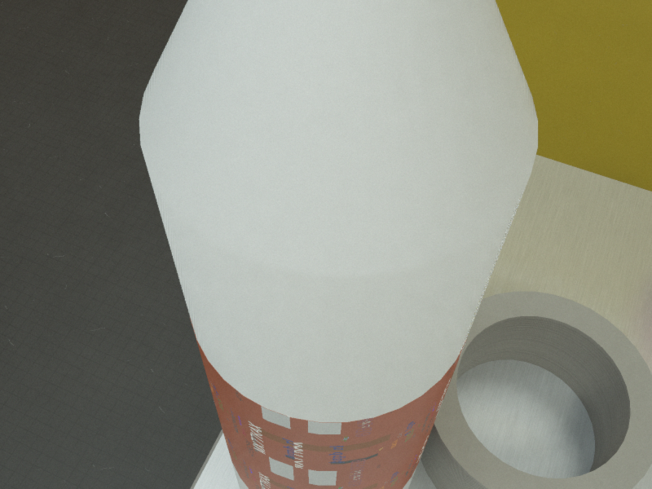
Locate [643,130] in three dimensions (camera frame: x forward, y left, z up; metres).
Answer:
(0.604, -0.262, 0.094)

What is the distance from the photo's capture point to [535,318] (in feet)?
1.134

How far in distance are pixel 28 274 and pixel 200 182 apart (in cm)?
109.5

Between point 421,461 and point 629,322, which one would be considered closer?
point 421,461

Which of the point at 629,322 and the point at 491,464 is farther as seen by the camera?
the point at 629,322

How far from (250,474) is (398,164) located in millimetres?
186

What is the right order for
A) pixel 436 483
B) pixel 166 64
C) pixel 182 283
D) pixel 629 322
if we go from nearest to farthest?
pixel 166 64
pixel 182 283
pixel 436 483
pixel 629 322

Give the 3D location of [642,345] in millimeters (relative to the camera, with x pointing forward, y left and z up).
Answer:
(389, -169, -54)

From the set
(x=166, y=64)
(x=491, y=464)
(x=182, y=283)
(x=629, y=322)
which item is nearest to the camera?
(x=166, y=64)

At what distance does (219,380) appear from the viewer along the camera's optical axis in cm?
21.5

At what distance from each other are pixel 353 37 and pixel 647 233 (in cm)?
36.5

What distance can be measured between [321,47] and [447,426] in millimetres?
230

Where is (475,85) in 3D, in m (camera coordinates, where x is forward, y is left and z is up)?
(0.131, -0.027, 0.028)

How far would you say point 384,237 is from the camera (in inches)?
5.32

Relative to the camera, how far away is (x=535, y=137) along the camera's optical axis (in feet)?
0.511

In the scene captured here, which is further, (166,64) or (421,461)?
(421,461)

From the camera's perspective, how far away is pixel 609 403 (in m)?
0.343

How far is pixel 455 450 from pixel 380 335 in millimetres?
166

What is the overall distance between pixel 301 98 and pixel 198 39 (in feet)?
0.081

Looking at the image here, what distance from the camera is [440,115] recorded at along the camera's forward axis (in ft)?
0.420

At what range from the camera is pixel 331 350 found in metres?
0.165

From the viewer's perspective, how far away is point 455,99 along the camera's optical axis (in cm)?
12.9

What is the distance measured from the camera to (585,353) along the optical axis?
348mm
